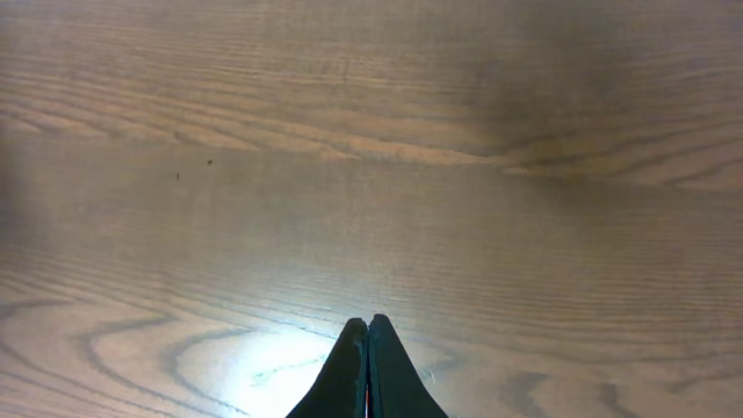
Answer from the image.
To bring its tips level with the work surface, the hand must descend 26.6 centimeters.
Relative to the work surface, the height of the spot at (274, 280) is 0.0 centimeters.
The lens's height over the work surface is 36.4 centimeters.
